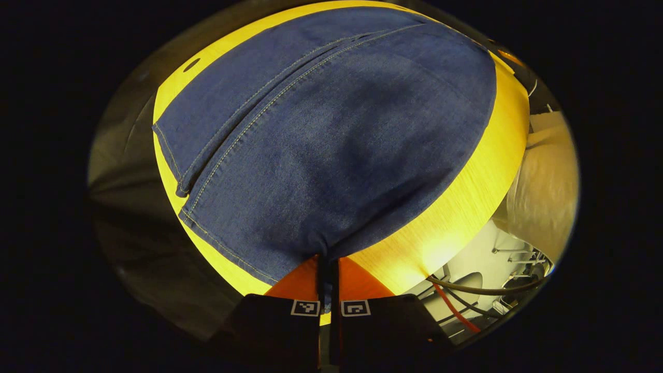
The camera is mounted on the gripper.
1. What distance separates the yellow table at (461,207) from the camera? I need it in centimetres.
11.2
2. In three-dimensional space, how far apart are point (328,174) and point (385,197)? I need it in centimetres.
4.4
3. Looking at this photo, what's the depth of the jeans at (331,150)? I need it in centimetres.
11.0
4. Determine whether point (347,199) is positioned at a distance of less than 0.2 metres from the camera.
yes
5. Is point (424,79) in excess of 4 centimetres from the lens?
yes
